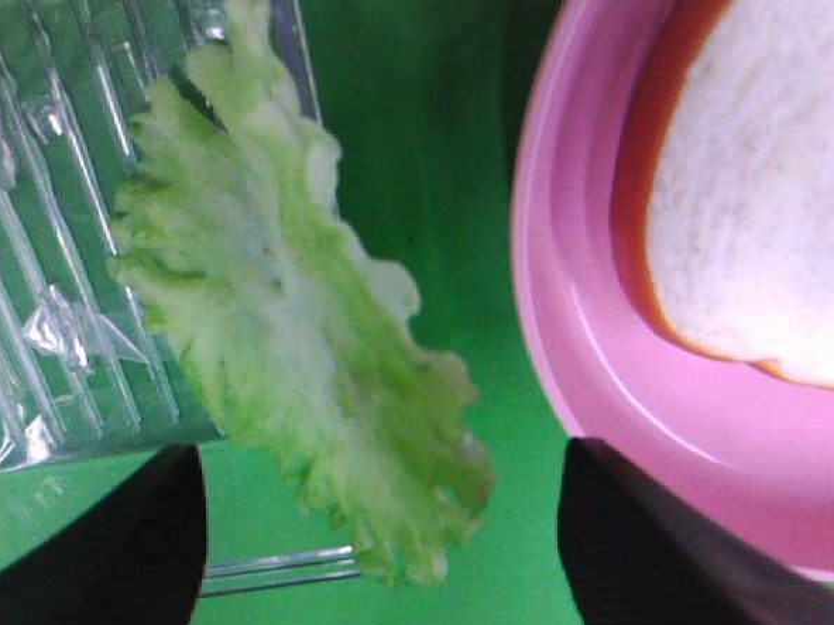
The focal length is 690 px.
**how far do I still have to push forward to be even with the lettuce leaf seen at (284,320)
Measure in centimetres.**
~4.2 cm

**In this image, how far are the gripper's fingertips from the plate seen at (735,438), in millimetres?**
~117 mm

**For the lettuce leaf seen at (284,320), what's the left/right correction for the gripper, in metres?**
Left by 0.020 m

